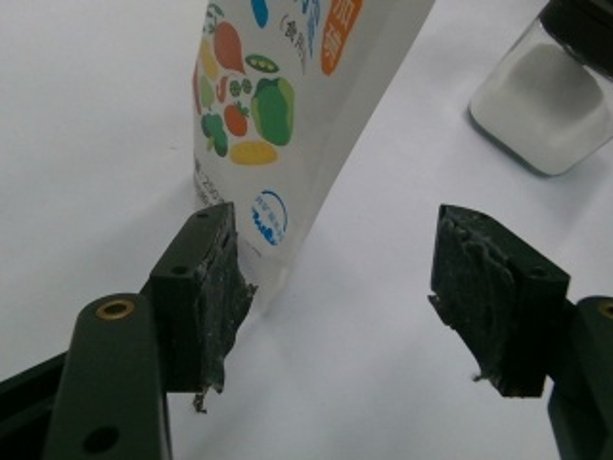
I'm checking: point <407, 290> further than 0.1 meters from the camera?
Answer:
Yes
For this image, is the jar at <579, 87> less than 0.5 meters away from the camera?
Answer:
Yes
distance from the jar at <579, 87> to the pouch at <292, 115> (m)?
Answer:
Measured in 3D, the distance from the jar at <579, 87> to the pouch at <292, 115> is 0.177 meters.
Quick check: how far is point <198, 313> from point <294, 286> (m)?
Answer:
As the crow flies, point <198, 313> to point <294, 286> is 0.101 meters.
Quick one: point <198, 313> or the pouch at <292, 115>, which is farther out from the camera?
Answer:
As for the pouch at <292, 115> and point <198, 313>, the farther away is the pouch at <292, 115>.
